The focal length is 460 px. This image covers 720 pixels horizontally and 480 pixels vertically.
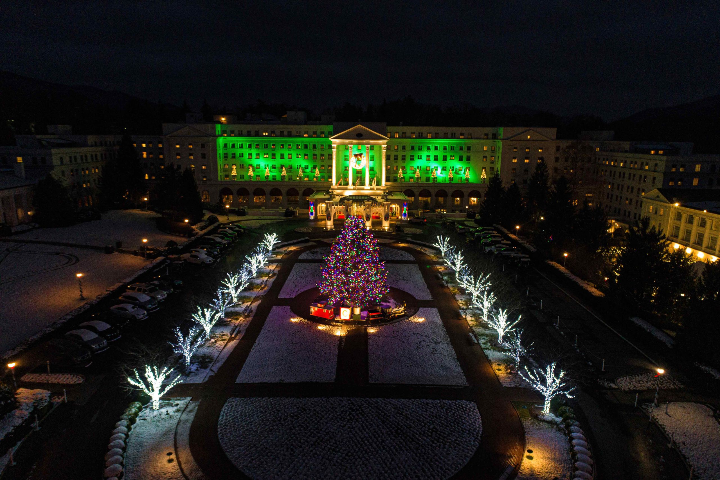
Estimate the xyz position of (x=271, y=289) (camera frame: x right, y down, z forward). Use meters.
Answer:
(-8.55, 4.77, 44.72)

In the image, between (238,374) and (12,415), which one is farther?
(238,374)

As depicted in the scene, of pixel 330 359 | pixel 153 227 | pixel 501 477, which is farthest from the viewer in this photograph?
pixel 153 227

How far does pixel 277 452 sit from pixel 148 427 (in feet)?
23.1

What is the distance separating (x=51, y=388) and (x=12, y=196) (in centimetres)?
5147

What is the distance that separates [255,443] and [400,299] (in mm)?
22223

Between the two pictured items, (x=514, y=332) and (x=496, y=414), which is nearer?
(x=496, y=414)

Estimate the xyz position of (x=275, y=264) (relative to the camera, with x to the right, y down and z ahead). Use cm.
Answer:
(-973, 284, 5325)

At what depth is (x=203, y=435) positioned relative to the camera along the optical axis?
22797 millimetres

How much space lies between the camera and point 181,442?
72.7ft

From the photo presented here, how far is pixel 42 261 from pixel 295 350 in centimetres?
3500

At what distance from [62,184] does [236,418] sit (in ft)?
225

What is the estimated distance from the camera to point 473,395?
26.7 metres

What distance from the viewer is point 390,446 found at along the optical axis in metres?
22.1

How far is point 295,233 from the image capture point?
233 ft

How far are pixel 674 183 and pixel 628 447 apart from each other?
66456 millimetres

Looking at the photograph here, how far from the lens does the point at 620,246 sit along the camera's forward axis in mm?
49156

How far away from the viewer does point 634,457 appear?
70.9 ft

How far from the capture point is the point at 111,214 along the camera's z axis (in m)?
77.1

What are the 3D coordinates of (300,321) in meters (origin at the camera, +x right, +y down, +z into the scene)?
(-4.69, 6.49, 36.78)

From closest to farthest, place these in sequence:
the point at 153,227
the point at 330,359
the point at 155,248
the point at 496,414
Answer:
the point at 496,414, the point at 330,359, the point at 155,248, the point at 153,227

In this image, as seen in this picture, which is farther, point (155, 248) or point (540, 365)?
point (155, 248)

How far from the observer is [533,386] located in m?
27.7
